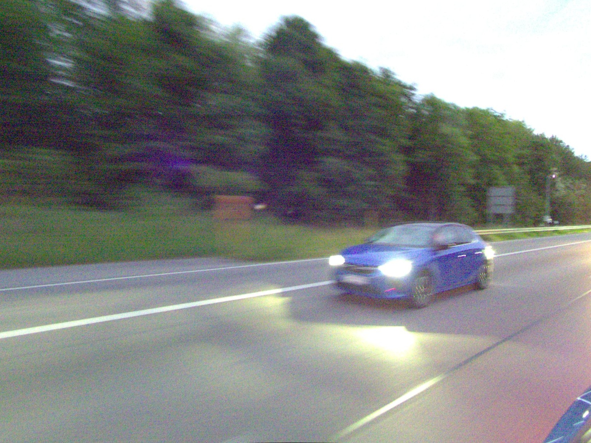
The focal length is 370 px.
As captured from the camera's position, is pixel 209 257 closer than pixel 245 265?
No

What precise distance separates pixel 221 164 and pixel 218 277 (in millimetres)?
14975

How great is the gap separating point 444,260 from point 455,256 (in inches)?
17.4

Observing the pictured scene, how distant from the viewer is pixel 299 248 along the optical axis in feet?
47.8

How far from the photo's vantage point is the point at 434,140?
3689cm

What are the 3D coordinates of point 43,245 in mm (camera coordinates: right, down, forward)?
(-8130, 749, 11787)

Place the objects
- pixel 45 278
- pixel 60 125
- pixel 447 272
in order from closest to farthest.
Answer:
1. pixel 447 272
2. pixel 45 278
3. pixel 60 125

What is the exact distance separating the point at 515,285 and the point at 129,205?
18.0 meters

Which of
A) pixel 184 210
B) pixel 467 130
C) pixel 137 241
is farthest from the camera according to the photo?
pixel 467 130

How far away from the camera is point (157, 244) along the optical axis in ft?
43.5

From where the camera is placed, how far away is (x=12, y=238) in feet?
37.5

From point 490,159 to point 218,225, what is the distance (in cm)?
4651

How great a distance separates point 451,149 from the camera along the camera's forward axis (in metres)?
35.8

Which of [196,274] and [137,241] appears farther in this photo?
[137,241]

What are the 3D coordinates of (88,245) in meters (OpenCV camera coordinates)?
(-6.76, 0.74, 11.92)

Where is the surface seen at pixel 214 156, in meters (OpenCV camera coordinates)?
(-5.08, -3.92, 22.96)

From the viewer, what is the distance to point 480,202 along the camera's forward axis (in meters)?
46.3

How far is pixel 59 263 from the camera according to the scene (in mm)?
10859

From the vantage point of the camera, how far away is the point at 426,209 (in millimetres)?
48698

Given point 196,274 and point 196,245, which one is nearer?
point 196,274

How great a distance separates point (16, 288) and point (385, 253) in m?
7.44

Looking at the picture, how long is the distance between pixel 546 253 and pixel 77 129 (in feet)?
82.3

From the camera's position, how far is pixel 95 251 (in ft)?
38.3
